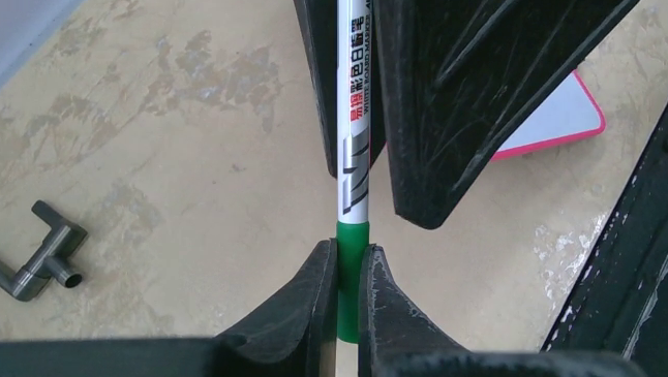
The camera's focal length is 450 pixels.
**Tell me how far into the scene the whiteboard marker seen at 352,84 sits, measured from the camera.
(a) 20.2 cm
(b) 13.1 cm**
b

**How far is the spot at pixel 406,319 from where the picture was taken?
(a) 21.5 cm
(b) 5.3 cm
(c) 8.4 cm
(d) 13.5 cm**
c

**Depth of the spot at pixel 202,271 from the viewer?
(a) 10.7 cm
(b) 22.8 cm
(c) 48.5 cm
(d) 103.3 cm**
c

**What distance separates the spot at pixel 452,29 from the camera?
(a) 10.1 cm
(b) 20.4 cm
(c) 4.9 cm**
a

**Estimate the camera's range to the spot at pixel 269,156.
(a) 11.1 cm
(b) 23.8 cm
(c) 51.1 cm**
c

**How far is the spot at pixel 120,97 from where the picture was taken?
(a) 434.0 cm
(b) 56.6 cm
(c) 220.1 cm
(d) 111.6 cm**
b

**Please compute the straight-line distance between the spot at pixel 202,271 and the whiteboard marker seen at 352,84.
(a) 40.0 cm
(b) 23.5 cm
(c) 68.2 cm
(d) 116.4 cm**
a

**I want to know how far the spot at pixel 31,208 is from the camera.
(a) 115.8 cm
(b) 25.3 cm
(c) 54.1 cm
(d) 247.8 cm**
c

